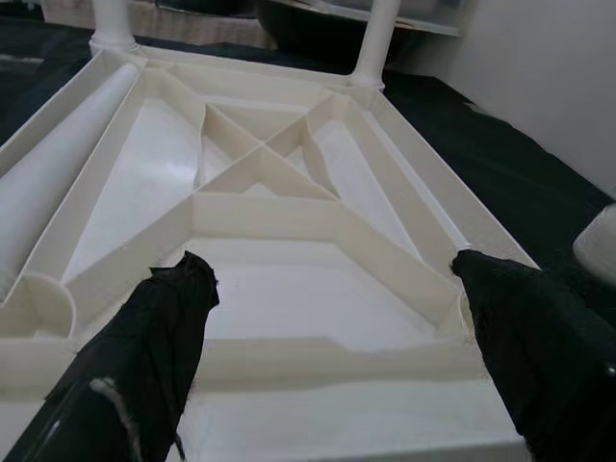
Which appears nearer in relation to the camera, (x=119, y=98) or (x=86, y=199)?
(x=86, y=199)

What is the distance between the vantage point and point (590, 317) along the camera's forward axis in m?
0.067

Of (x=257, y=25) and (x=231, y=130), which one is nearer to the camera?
(x=231, y=130)

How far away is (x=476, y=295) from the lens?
9.2 centimetres

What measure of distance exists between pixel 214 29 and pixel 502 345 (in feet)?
3.317

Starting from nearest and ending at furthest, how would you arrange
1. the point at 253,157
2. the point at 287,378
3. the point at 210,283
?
the point at 210,283, the point at 287,378, the point at 253,157

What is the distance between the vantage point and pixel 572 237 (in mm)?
367

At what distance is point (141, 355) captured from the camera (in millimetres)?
64

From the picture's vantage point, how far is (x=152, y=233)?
0.208 metres

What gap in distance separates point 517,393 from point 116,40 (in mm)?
480

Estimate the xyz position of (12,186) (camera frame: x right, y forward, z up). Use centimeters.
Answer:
(-15.5, 20.2, 2.4)

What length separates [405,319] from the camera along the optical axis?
0.217 m

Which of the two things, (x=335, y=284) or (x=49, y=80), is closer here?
(x=335, y=284)

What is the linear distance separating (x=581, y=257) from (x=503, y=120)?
365mm

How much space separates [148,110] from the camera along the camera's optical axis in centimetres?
37.1

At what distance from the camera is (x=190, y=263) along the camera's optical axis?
0.302ft

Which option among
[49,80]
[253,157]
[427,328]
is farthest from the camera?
[49,80]

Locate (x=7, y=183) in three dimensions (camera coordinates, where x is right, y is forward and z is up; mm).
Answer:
(-159, 203, 26)

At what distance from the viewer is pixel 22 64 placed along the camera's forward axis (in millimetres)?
435

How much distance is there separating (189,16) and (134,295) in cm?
99.1

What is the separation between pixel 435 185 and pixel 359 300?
0.173 metres

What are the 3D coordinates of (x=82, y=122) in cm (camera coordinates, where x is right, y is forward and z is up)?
(-17.2, 29.0, 8.1)
